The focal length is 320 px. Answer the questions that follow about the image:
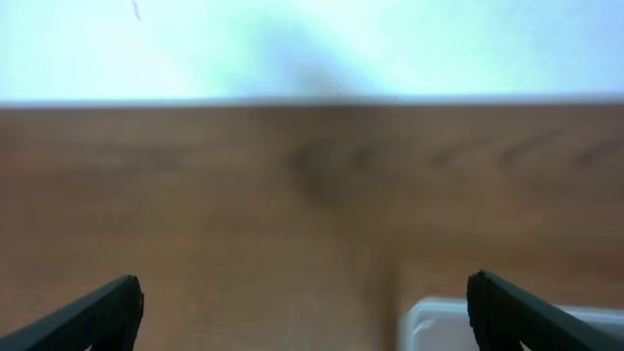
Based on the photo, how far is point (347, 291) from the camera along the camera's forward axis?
380 millimetres

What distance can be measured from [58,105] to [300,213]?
1.436 feet

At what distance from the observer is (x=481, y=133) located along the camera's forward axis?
0.455 meters

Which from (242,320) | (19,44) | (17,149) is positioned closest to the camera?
(242,320)

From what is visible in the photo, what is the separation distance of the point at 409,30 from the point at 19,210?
1.881 ft

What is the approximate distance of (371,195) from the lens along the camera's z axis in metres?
0.425

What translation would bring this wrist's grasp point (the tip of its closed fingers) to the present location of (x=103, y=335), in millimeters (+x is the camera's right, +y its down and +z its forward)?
(-51, 6, -18)

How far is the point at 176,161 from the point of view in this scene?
1.506 feet

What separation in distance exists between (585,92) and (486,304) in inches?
21.12

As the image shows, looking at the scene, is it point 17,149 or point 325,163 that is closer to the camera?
point 325,163

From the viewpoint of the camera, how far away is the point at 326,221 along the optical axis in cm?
41.4

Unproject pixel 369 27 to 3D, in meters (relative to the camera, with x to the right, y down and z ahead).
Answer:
(0.064, -0.174, 0.370)

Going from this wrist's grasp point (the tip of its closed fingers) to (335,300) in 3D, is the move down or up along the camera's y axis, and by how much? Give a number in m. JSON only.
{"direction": "down", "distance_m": 0.115}

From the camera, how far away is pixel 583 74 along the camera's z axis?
42.9 centimetres

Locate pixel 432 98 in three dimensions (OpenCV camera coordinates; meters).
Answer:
(0.178, -0.117, 0.478)

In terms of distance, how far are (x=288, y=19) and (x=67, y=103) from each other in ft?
1.323

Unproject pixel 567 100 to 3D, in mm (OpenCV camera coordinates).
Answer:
(379, -113, 469)

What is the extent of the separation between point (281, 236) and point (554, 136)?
0.409 metres

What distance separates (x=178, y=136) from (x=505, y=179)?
18.49 inches

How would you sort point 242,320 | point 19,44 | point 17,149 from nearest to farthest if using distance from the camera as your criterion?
point 242,320 < point 19,44 < point 17,149

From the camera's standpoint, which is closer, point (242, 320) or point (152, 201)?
point (242, 320)

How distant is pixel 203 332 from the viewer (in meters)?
0.369

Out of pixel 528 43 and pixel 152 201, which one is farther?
pixel 152 201

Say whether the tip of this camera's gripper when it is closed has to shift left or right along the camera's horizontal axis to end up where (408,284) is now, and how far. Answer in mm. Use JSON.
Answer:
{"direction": "right", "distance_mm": 113}

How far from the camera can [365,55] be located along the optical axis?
1.342 ft

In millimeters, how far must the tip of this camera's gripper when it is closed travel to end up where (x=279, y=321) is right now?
310

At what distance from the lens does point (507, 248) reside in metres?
0.391
